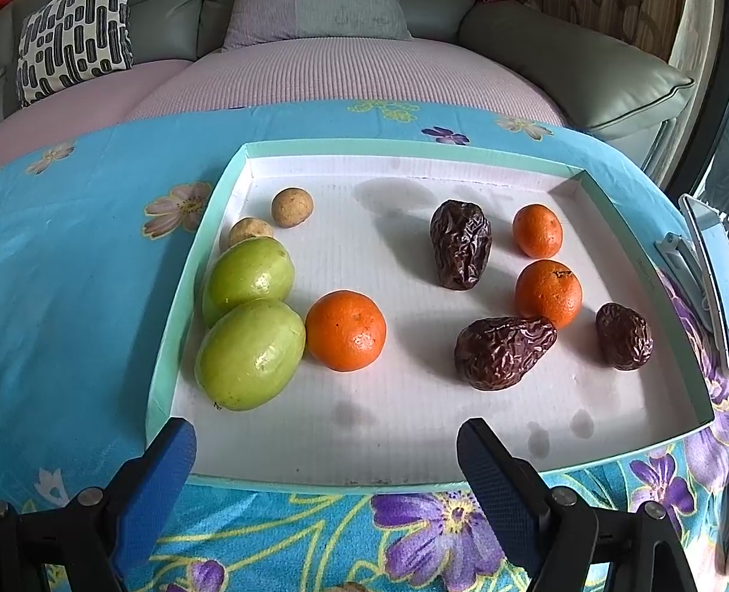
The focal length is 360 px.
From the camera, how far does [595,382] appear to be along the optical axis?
168mm

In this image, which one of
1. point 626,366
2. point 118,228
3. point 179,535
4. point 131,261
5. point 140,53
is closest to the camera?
point 179,535

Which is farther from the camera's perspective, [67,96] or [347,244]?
[67,96]

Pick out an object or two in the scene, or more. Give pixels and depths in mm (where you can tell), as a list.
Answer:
- tray (185,296): 160 mm
- smaller orange (548,293): 168 mm
- grey sofa (562,55)
- large orange (345,330): 146 mm

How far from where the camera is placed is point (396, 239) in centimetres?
22.4

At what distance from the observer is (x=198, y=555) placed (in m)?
0.104

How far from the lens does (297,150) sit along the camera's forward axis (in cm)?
25.3

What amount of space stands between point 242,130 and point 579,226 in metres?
0.326

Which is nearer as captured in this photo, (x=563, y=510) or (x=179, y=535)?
(x=563, y=510)

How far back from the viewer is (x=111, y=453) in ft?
0.413

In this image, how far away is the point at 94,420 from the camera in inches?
5.30

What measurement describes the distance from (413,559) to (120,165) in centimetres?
40.1

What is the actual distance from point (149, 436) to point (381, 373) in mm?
105

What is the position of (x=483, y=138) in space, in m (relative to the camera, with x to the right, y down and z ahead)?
(0.127, -0.165, 0.339)

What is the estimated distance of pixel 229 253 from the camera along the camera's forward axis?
16.3 centimetres

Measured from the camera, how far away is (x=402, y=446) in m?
0.145

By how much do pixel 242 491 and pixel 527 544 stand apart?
11.4cm

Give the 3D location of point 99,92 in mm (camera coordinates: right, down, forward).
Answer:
(-534, -452, 517)
